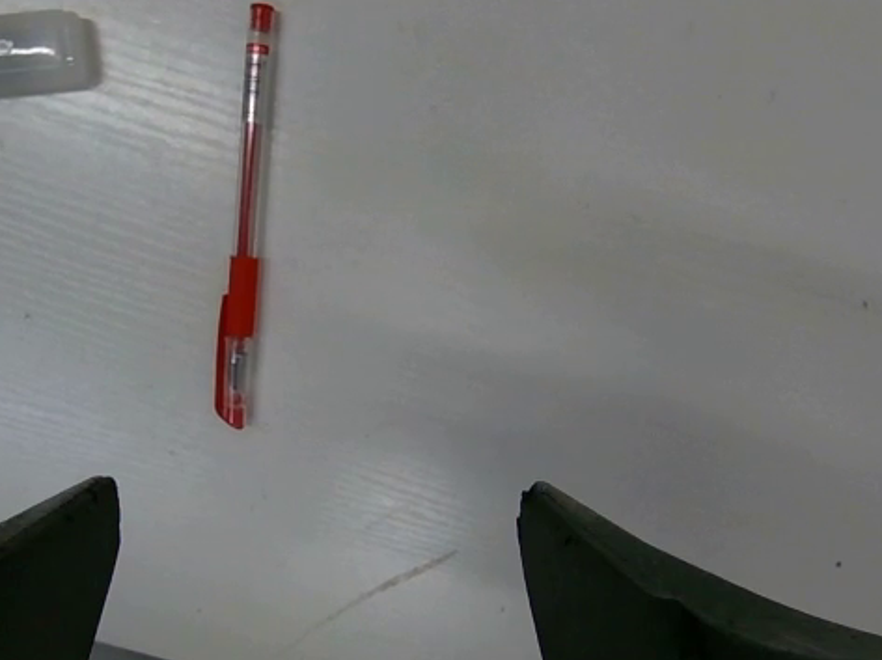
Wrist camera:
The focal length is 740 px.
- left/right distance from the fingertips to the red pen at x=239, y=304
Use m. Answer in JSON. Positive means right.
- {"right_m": -0.034}
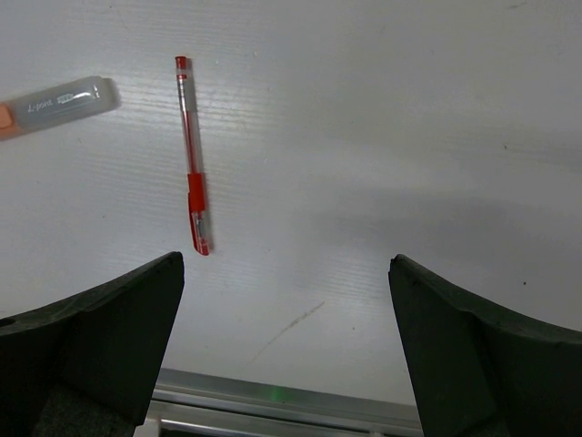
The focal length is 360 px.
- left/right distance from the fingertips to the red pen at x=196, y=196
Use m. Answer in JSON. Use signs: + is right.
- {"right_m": -0.074}
